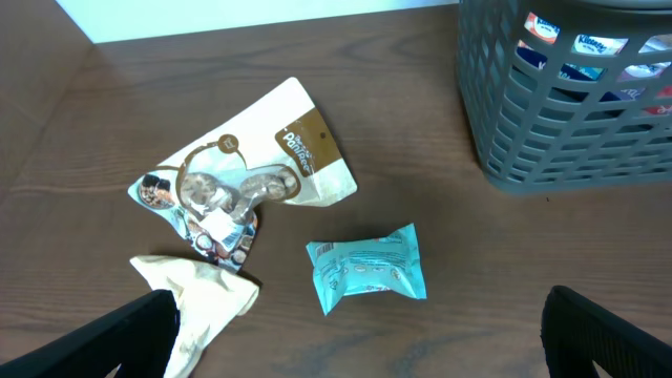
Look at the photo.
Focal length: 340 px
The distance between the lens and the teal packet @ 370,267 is 34 centimetres.
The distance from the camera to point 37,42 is 59 centimetres.
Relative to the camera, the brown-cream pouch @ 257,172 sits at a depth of 41 centimetres.
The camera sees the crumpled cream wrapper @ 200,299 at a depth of 35 centimetres.
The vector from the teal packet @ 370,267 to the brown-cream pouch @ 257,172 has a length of 17 centimetres.
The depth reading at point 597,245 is 36 centimetres.
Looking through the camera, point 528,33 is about 21 centimetres away.
